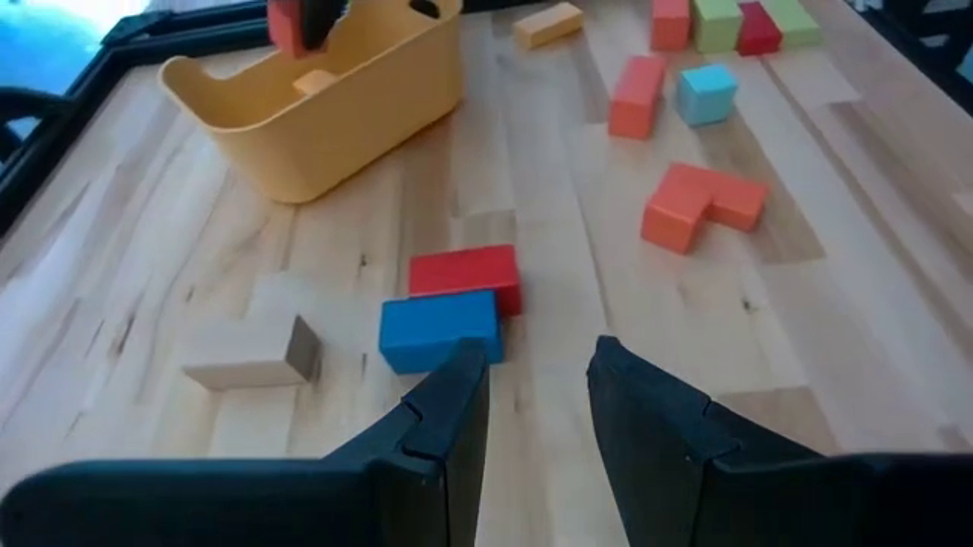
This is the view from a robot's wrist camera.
(1) For a loop over y counting up from 0 in top-left-origin pixel coordinates, which is reached first, the blue block at (427, 324) or the small teal cube at (707, 82)?
Solution: the small teal cube
(2) To shift a digital zoom from framing the small teal cube at (707, 82) to framing the blue block at (427, 324), which horizontal direction must the view pan in the image, right or left?
Solution: left
(3) Suppose the picture is rotated 270 degrees clockwise. Is the small teal cube at (707, 82) then in the bottom or top half?
Solution: top
